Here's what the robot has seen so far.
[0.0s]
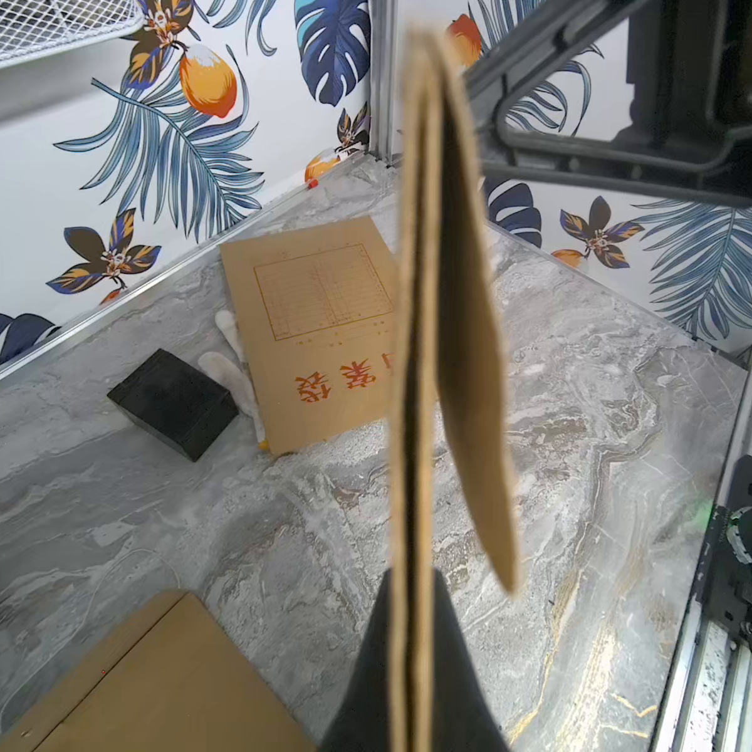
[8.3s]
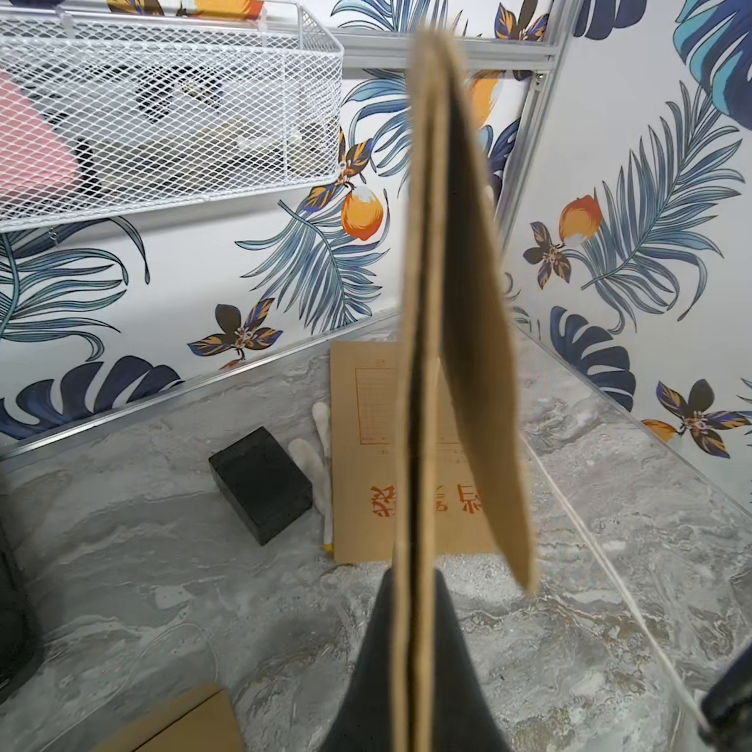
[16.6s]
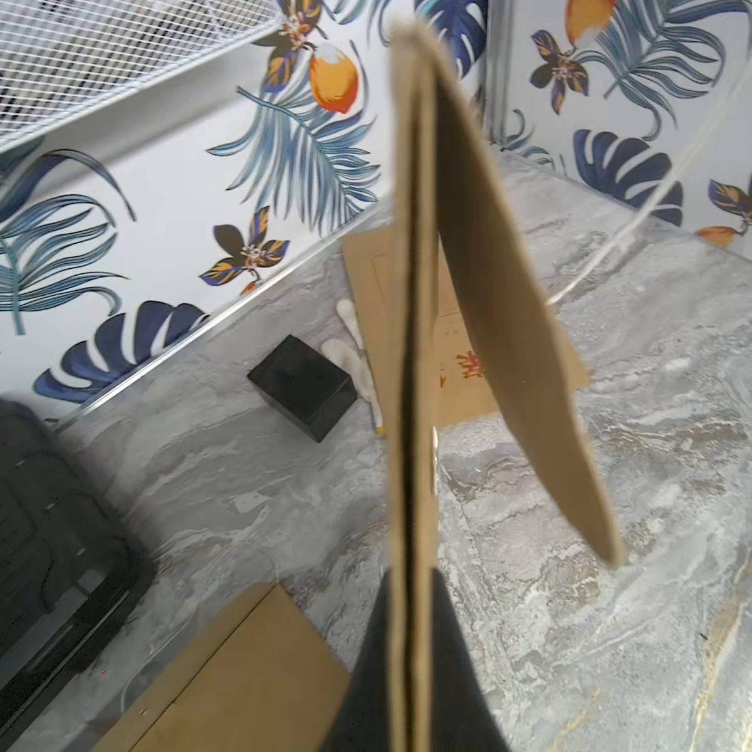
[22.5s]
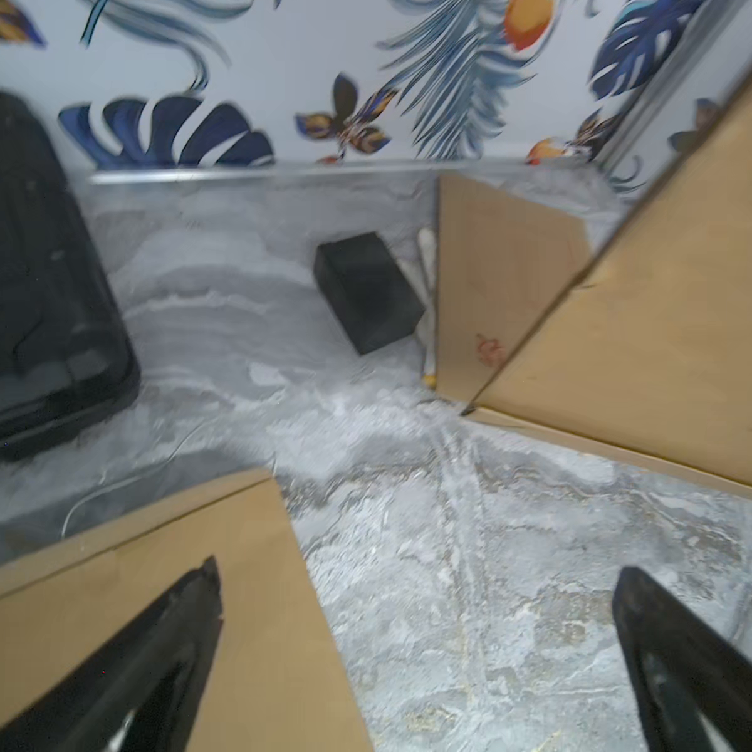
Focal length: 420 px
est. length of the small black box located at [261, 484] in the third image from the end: 11 cm.
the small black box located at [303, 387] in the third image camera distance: 47 cm.
